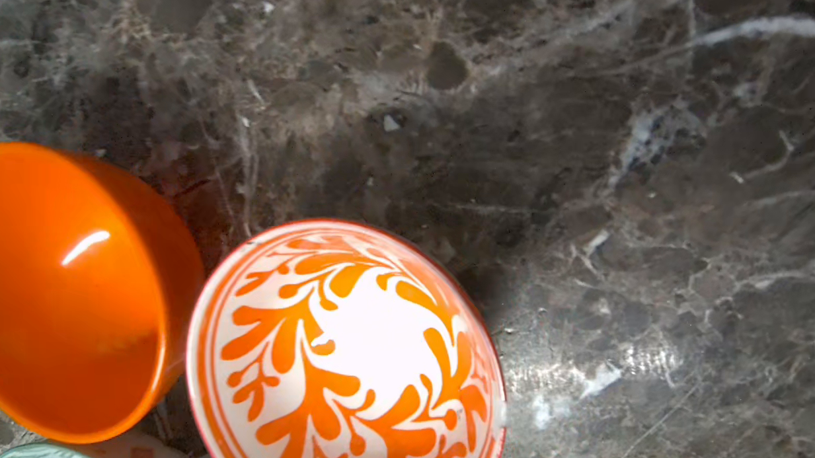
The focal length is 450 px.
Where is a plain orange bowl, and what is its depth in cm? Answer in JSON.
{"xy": [63, 256], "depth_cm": 20.9}
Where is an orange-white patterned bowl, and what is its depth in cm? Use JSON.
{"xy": [349, 390], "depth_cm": 20.2}
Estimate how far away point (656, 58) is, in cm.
16.2
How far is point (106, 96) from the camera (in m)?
0.21
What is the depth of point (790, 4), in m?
0.15
